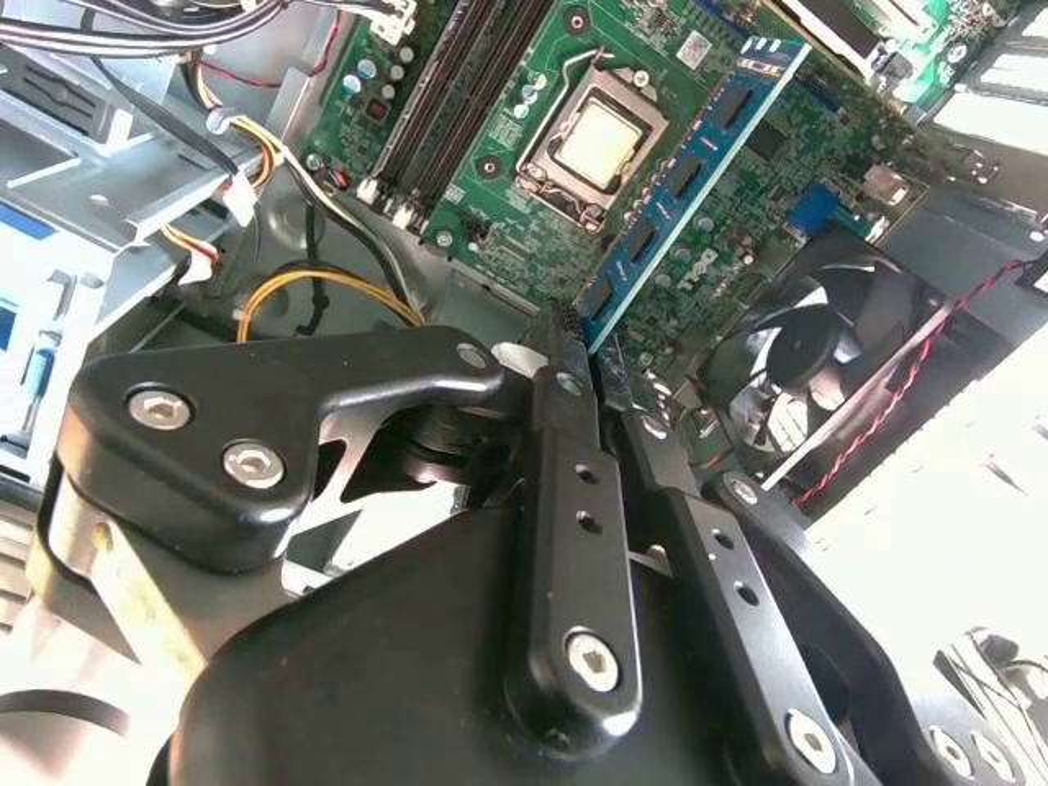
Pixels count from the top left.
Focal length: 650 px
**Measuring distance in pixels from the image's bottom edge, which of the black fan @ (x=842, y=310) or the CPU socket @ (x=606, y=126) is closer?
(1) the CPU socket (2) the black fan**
2

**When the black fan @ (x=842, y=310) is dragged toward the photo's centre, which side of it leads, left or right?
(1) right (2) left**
2

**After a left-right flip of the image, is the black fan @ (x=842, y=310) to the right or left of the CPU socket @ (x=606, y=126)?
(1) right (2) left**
2

